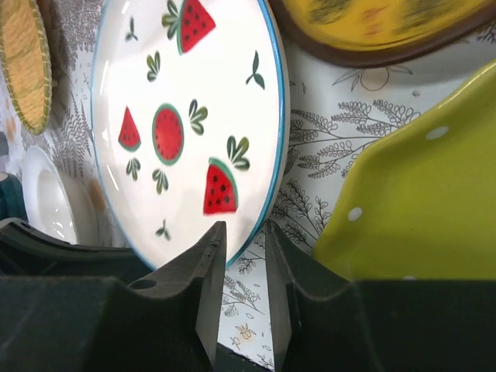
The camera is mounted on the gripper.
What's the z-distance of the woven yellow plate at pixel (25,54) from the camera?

Approx. 0.384 meters

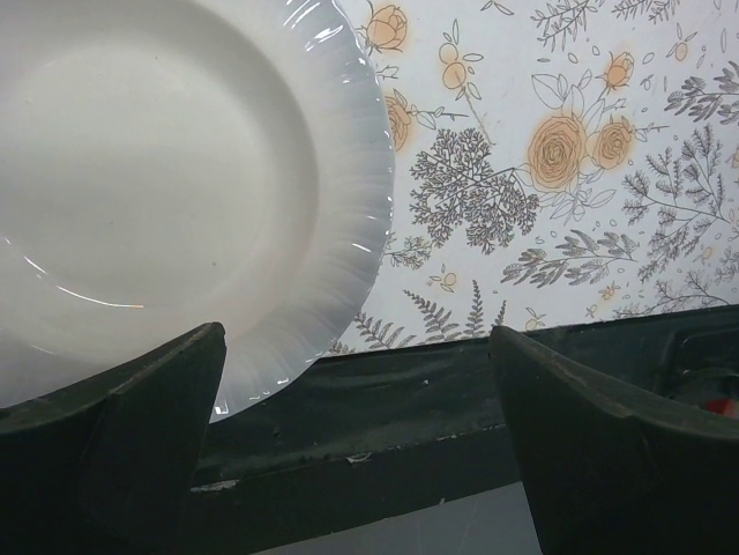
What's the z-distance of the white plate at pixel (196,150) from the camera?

Approx. 0.171 meters

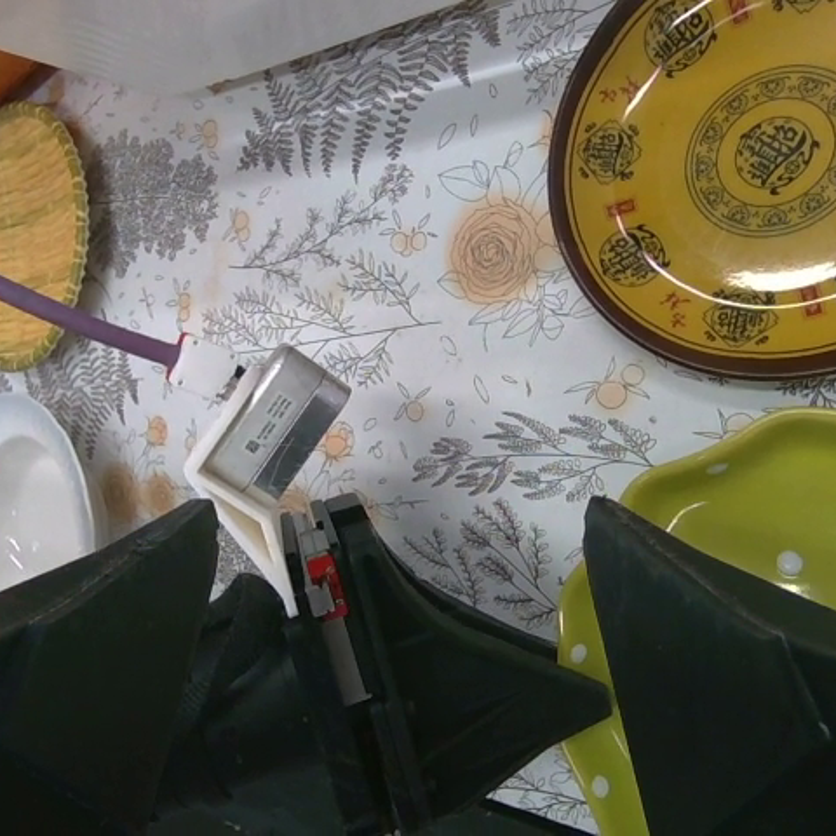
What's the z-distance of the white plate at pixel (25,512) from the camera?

Approx. 0.473 meters

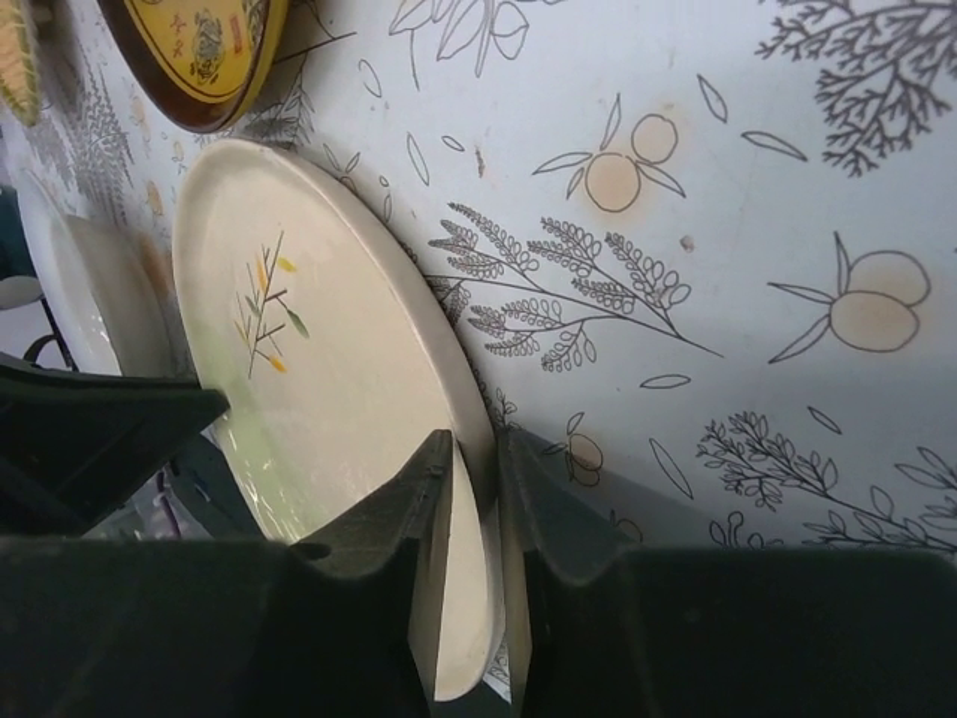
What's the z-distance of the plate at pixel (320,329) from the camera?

Approx. 0.202 meters

